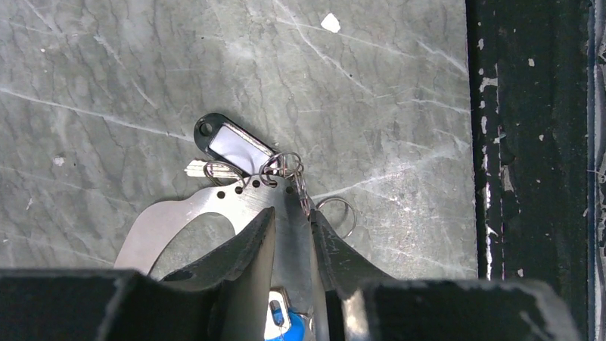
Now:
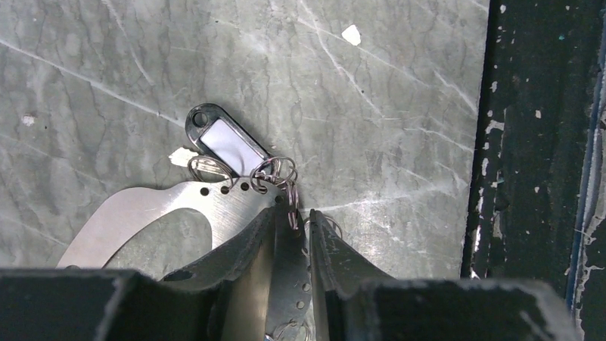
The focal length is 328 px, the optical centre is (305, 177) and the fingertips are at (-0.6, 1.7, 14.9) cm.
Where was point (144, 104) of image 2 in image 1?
[153, 127]
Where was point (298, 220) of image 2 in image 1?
[310, 205]
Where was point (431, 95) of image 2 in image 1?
[419, 65]
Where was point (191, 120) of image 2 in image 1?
[198, 131]
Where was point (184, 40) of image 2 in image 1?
[177, 61]
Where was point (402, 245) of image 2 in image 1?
[414, 214]
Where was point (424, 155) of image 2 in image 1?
[421, 125]
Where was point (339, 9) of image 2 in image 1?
[314, 1]
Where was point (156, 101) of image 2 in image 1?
[164, 123]
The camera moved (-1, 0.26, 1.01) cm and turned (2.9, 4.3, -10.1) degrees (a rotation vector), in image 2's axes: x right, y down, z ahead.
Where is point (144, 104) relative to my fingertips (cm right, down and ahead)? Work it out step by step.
Match in image 1: (153, 127)
Lens distortion: small
Without the rotation = (153, 127) rotated by (-2.9, -4.3, 10.1) degrees = (134, 113)
Shift in x = 134 - 144 = -10 px
Pixels from centre = 134 - 305 = -171 px
Depth = (focal length * move right - pixels from centre * move ahead) / shift = (328 * (-1) - (-171) * 1.01) / (-10) = (-328 - (-172.71)) / (-10) = -155.29 / (-10) = 15.5 cm
Right of the camera = (x - centre x) * depth / focal length = (144 - 305) * 15.5 / 328 = -7.6 cm
Down from the camera = (y - centre y) * depth / focal length = (104 - 177) * 15.5 / 328 = -3.4 cm
From the fingertips = (right, down, depth) - fingertips = (-7.6, -3.4, 15.5) - (-0.6, 1.7, 14.9) = (-7.0, -5.1, 0.6) cm
Would the fingertips close on that exact spot? no
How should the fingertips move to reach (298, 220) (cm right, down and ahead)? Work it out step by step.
Match in image 1: (310, 205)
Lens distortion: small
Without the rotation = (310, 205) rotated by (-2.9, -4.3, 10.1) degrees = (279, 220)
Shift in x = 279 - 298 = -19 px
Pixels from centre = 279 - 305 = -26 px
Depth = (focal length * move right - pixels from centre * move ahead) / shift = (328 * (-1) - (-26) * 1.01) / (-19) = (-328 - (-26.26)) / (-19) = -301.74 / (-19) = 15.9 cm
Right of the camera = (x - centre x) * depth / focal length = (298 - 305) * 15.9 / 328 = -0.3 cm
Down from the camera = (y - centre y) * depth / focal length = (220 - 177) * 15.9 / 328 = 2.1 cm
From the fingertips = (right, down, depth) - fingertips = (-0.3, 2.1, 15.9) - (-0.6, 1.7, 14.9) = (0.3, 0.4, 1.0) cm
Would the fingertips close on that exact spot? yes
